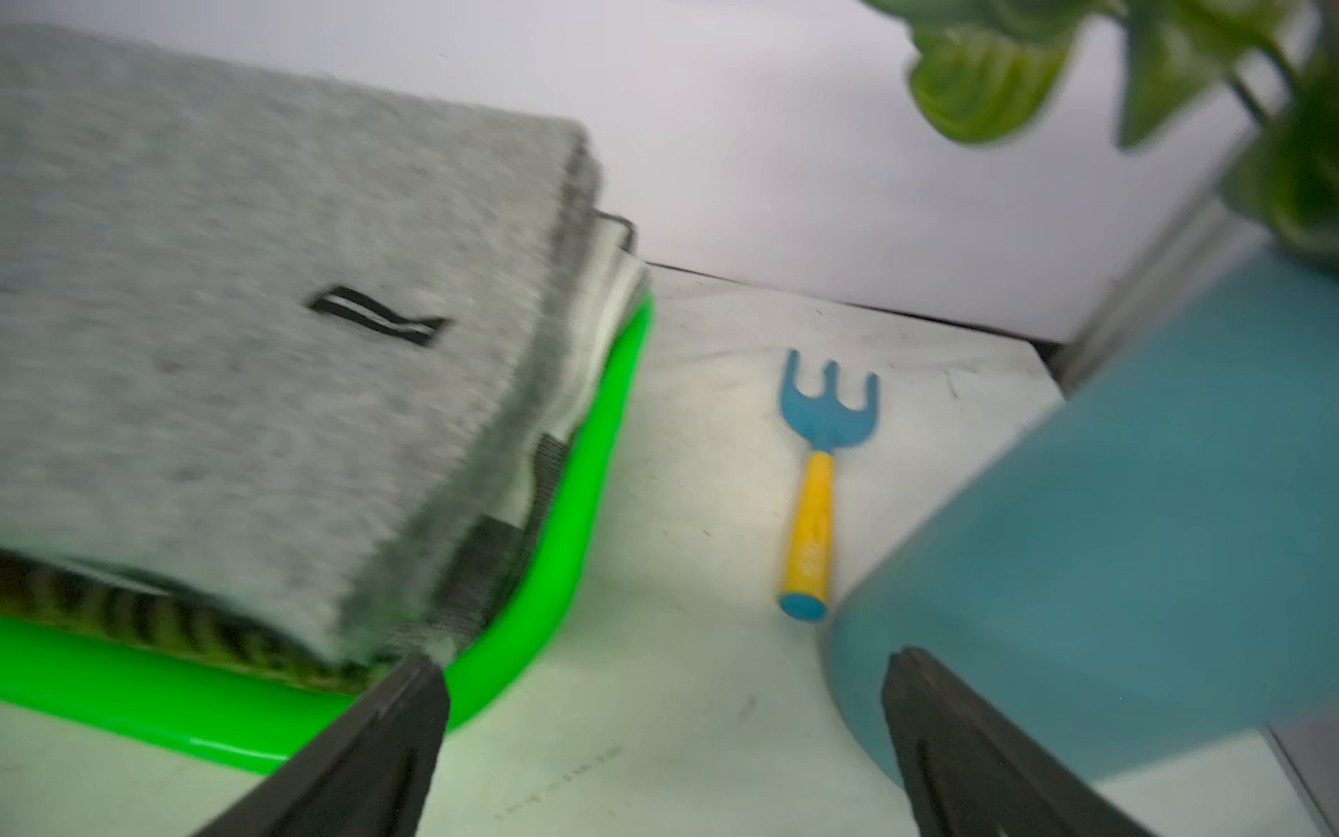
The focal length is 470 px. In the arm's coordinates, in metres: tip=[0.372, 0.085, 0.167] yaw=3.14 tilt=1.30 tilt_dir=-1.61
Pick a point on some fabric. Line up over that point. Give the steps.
Fabric: pixel (244, 448)
Spot straight below the gripper: (624, 825)
Error right in the picture ≈ -0.117 m
Error up in the picture ≈ 0.053 m
Picture right, in the arm's axes = (cos(yaw), sin(yaw)) = (cos(3.14), sin(3.14)) = (-1.000, 0.002)
Picture up, in the arm's axes = (-sin(yaw), cos(yaw)) = (-0.002, -1.000)
Move = error right × picture right + error up × picture up = -0.117 × (-1.000, 0.002) + 0.053 × (-0.002, -1.000) = (0.117, -0.053) m
New position = tip + move = (0.372, 0.085) + (0.117, -0.053) = (0.489, 0.032) m
Distance to move = √(0.117² + (-0.053)²) = 0.128 m
Already lined up (within 0.02 m)? 0.128 ≥ 0.02, so no
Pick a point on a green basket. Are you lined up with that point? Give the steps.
Green basket: pixel (211, 713)
Spot straight below the gripper: (624, 825)
Error right in the picture ≈ -0.115 m
Error up in the picture ≈ 0.005 m
Picture right, in the arm's axes = (cos(yaw), sin(yaw)) = (cos(3.14), sin(3.14)) = (-1.000, 0.002)
Picture up, in the arm's axes = (-sin(yaw), cos(yaw)) = (-0.002, -1.000)
Move = error right × picture right + error up × picture up = -0.115 × (-1.000, 0.002) + 0.005 × (-0.002, -1.000) = (0.115, -0.005) m
New position = tip + move = (0.372, 0.085) + (0.115, -0.005) = (0.487, 0.080) m
Distance to move = √(0.115² + (-0.005)²) = 0.115 m
Lined up (within 0.02 m)? 0.115 ≥ 0.02, so no
